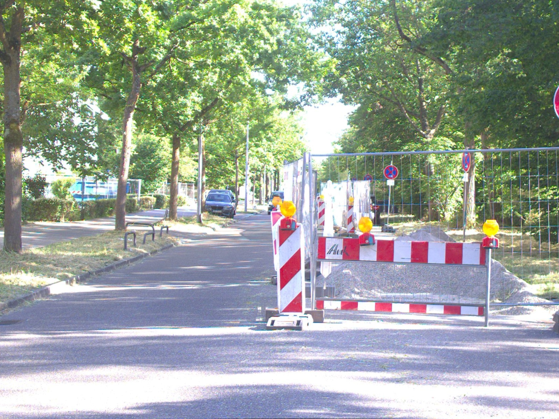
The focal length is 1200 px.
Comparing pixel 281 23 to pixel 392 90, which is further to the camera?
pixel 392 90

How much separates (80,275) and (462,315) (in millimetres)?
9117

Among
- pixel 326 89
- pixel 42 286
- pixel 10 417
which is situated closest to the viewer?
pixel 10 417

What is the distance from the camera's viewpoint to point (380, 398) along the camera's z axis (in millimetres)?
8904

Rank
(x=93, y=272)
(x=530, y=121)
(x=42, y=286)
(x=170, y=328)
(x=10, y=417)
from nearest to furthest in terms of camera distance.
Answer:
(x=10, y=417) < (x=170, y=328) < (x=42, y=286) < (x=93, y=272) < (x=530, y=121)

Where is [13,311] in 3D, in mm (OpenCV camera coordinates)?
(-3584, 1369, 16185)

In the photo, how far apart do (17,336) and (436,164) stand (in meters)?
41.1

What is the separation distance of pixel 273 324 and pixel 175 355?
272 cm

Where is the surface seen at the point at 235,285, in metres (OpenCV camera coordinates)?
(-0.74, 1.27, 20.08)

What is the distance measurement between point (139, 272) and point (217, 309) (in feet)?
26.5

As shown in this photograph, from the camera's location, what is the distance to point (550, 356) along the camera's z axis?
11.6 m

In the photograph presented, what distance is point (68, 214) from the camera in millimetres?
50121

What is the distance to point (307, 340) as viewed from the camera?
12.5 m

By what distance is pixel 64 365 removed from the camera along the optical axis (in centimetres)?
1095

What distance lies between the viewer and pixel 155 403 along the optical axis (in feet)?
29.0

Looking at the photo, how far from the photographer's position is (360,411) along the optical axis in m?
8.43

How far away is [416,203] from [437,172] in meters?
22.6

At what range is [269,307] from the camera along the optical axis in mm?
16176

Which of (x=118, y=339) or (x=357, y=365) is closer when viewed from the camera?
(x=357, y=365)

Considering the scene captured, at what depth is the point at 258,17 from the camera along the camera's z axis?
36.3m

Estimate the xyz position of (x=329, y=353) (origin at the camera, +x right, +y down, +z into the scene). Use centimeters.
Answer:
(48, 138, 1153)

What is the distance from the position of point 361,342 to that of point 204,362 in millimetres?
2147

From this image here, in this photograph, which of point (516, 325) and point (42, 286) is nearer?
point (516, 325)
